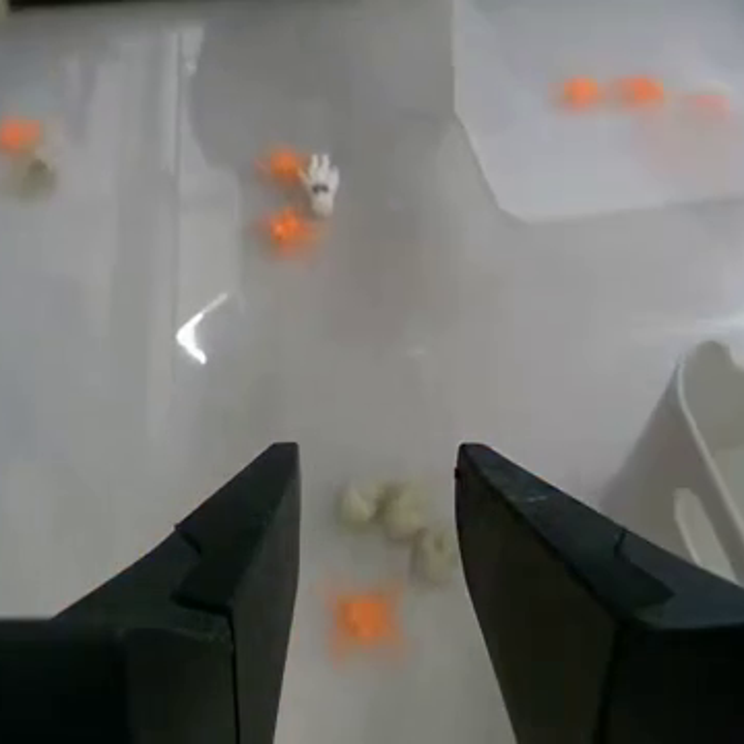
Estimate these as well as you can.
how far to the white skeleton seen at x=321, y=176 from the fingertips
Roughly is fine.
0.25 m.
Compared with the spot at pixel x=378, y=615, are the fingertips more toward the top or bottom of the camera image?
Top.
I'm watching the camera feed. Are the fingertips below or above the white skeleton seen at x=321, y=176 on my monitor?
Below.
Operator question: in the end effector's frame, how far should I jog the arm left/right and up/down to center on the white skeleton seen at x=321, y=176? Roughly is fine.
0.02 m left and 0.03 m up.
